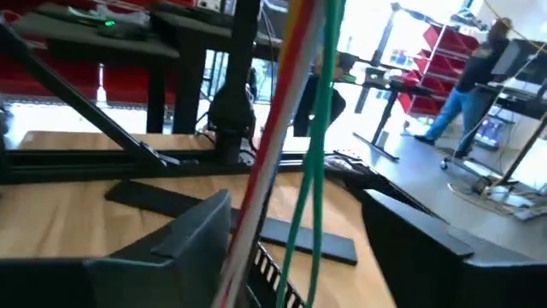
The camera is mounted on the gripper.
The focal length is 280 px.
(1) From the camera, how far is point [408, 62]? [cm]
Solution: 418.8cm from the camera.
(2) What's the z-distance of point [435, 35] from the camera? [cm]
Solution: I'd say 414.5cm.
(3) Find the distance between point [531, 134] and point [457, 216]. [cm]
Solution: It comes to 138.3cm.
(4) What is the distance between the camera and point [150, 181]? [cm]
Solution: The depth is 48.6cm.
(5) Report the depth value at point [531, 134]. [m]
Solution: Roughly 2.762m from the viewpoint.
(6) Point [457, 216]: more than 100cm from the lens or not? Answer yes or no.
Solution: yes
